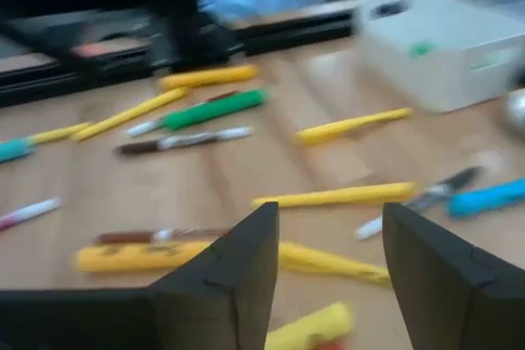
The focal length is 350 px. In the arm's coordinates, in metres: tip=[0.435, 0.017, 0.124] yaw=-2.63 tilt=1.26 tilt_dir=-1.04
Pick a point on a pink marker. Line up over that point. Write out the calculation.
Pink marker: at (4, 221)
Spot straight below the gripper: below the image
Error right in the image ≈ -0.265 m
Error up in the image ≈ 0.119 m
Image right, in the arm's axes = (cos(yaw), sin(yaw)) = (cos(-2.63), sin(-2.63)) = (-0.872, -0.490)
Image up, in the arm's axes = (-sin(yaw), cos(yaw)) = (0.490, -0.872)
Move = error right * image right + error up * image up = -0.265 * (-0.872, -0.490) + 0.119 * (0.490, -0.872) = (0.289, 0.026) m
Target = tip + move = (0.435, 0.017) + (0.289, 0.026) = (0.724, 0.043) m
Length of the move = sqrt(0.289^2 + 0.026^2) = 0.290 m
Lined up to begin with (within 0.02 m)? 0.290 >= 0.02, so no
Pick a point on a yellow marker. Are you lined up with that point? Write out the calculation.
Yellow marker: at (312, 137)
Spot straight below the gripper: below the image
Error right in the image ≈ -0.007 m
Error up in the image ≈ 0.218 m
Image right, in the arm's axes = (cos(yaw), sin(yaw)) = (cos(-2.63), sin(-2.63)) = (-0.872, -0.490)
Image up, in the arm's axes = (-sin(yaw), cos(yaw)) = (0.490, -0.872)
Move = error right * image right + error up * image up = -0.007 * (-0.872, -0.490) + 0.218 * (0.490, -0.872) = (0.113, -0.187) m
Target = tip + move = (0.435, 0.017) + (0.113, -0.187) = (0.548, -0.170) m
Length of the move = sqrt(0.113^2 + (-0.187)^2) = 0.218 m
Lined up (within 0.02 m)? 0.218 >= 0.02, so no
